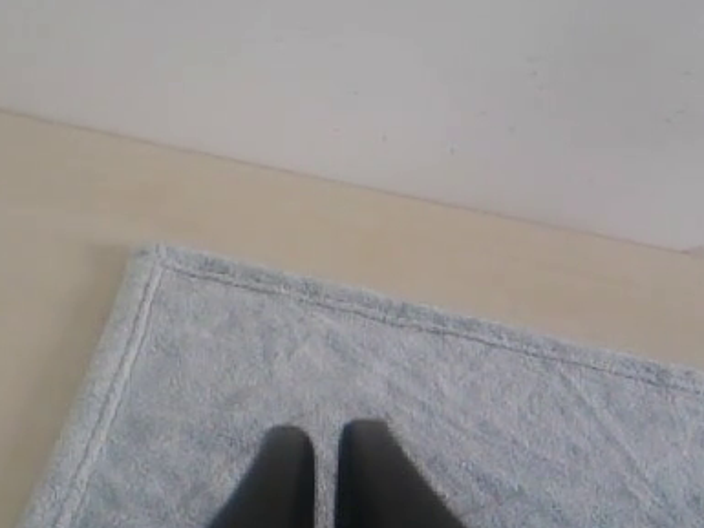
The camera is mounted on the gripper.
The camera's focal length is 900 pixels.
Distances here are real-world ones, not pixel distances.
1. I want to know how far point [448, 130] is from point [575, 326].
Around 17.0 cm
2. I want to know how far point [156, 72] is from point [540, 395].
Around 34.7 cm
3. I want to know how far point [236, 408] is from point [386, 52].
Around 27.9 cm
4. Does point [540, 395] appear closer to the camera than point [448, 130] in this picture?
Yes
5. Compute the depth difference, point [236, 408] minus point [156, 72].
Around -14.8 cm
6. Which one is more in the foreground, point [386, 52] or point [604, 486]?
Point [604, 486]
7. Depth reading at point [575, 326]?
Around 62.9 cm
